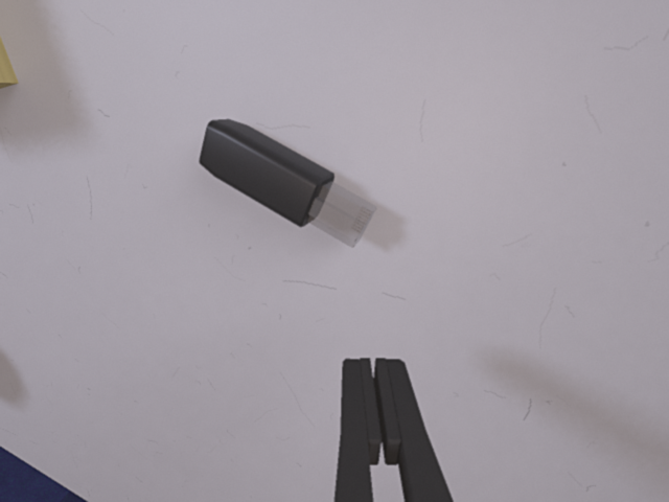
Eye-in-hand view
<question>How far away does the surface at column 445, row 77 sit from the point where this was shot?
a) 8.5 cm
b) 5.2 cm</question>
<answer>a)</answer>
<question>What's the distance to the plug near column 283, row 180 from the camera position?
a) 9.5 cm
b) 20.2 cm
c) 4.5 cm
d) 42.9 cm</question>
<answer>a)</answer>
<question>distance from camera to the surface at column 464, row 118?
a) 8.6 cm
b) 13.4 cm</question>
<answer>a)</answer>
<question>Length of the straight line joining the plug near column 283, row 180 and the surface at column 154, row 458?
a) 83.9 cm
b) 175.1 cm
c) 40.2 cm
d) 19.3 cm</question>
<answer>d)</answer>
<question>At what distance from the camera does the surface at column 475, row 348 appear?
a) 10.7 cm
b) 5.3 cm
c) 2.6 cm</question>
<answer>a)</answer>
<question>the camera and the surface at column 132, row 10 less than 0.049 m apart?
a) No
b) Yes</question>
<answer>a)</answer>
